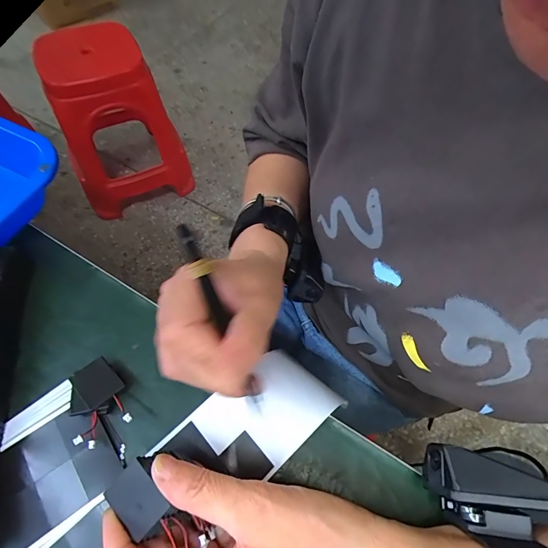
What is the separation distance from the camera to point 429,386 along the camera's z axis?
0.289 meters

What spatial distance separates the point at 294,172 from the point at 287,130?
40mm

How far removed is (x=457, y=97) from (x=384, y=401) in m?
0.353

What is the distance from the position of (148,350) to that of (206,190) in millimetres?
1093

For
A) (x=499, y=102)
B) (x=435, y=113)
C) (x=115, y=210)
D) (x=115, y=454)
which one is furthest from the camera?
(x=115, y=210)

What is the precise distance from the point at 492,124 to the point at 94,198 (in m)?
1.210

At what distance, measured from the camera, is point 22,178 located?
33.6 cm

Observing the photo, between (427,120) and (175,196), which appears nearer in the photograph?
(427,120)

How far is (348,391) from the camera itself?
1.427 feet

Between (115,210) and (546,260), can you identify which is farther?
(115,210)

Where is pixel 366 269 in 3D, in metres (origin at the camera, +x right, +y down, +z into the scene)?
(0.072, -0.004, 0.271)

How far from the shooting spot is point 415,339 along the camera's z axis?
0.268 meters

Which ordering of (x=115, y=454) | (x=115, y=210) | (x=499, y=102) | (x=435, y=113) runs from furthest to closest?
(x=115, y=210)
(x=115, y=454)
(x=435, y=113)
(x=499, y=102)

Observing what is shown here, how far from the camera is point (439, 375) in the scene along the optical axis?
0.274 m

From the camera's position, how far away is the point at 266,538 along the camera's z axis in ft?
0.537

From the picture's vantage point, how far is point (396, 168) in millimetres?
218

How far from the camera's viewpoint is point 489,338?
217mm

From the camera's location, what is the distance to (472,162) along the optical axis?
0.183 metres

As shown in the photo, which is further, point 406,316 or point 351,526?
point 406,316

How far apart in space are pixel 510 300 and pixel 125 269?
1.099 meters

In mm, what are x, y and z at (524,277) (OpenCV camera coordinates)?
(131, 2, 181)

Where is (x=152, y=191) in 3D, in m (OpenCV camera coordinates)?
(-0.421, -0.286, 1.206)
